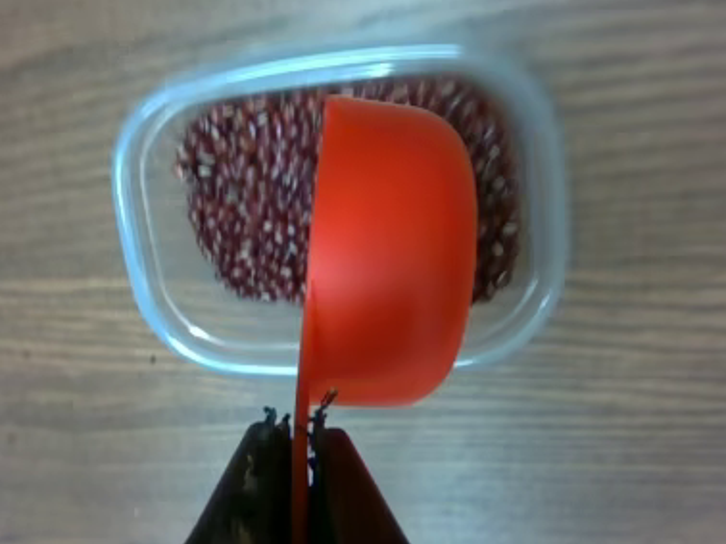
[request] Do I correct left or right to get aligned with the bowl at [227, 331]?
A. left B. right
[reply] A
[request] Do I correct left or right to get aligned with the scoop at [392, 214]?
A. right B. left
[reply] A
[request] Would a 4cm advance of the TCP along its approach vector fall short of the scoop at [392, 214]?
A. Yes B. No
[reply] B
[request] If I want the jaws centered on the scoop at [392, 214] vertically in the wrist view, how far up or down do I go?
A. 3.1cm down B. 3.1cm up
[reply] B
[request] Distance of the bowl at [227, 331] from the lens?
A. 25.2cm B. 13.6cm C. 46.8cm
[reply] A
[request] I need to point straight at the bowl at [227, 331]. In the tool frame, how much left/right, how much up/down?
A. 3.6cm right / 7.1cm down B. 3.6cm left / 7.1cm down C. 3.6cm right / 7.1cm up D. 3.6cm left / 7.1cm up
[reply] B
